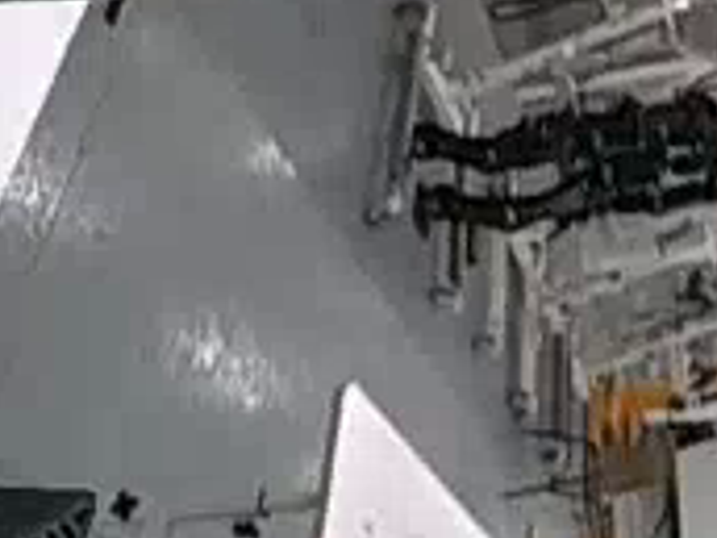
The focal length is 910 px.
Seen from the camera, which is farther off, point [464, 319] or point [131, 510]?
Point [464, 319].
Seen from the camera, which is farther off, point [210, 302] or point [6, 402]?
Point [210, 302].
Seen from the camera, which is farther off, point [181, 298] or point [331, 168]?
Point [331, 168].
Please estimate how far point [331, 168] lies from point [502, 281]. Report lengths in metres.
1.65 m.
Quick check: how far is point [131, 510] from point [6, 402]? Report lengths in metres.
0.42 m.
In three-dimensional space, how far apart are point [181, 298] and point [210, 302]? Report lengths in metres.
0.11 m.
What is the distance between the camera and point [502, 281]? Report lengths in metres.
4.30 m.
